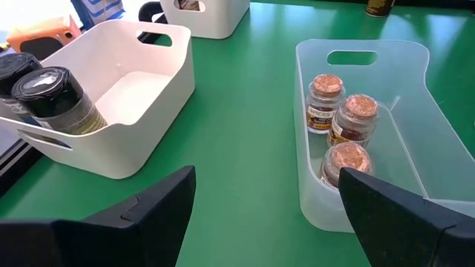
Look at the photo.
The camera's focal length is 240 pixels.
1. Turning the image 90 degrees counterclockwise, in which half would the tan-lidded jar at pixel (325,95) land, bottom or top?
top
2. If the gripper was sweeping leftward in the camera view to line up with the lid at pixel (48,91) and stopped now, which describes its error, overshot or stopped short?
stopped short
3. If the gripper sweeps from the far left of the camera view to the far right, does it pass the lid after or before passing its current position?
before
4. If the gripper must move away from the tan-lidded jar, should it shift left or right in this view?
left
